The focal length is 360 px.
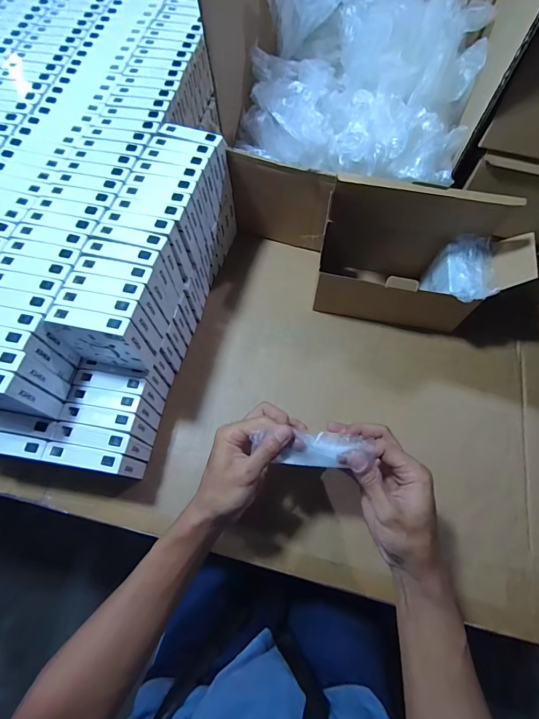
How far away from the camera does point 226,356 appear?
52.8cm

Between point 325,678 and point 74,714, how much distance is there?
0.919 feet

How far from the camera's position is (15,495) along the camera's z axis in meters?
0.45

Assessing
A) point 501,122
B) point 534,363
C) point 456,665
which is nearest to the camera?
point 456,665

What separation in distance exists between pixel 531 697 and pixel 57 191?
4.999ft

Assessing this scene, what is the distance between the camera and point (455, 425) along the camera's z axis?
49.0cm

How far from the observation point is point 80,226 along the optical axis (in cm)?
40.2

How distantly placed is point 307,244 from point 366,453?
1.250 ft

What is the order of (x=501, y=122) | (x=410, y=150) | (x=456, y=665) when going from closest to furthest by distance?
(x=456, y=665) → (x=501, y=122) → (x=410, y=150)

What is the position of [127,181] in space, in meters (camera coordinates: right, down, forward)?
(-0.172, -0.215, 0.432)

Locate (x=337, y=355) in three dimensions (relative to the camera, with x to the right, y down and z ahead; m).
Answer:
(0.099, -0.006, 0.525)

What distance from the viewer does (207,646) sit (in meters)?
0.43

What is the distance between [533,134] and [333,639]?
2.060 feet

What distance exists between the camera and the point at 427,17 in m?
0.44

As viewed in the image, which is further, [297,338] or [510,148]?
[297,338]

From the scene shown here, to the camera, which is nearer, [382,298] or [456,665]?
[456,665]

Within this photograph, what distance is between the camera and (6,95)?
1.609ft

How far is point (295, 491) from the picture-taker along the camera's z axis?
0.45 metres

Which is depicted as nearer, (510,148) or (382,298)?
(510,148)

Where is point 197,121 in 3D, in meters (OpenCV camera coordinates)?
(-0.117, -0.388, 0.582)

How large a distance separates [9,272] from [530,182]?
579 mm

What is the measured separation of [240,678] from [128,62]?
820 millimetres

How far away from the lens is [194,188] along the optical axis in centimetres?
43.1
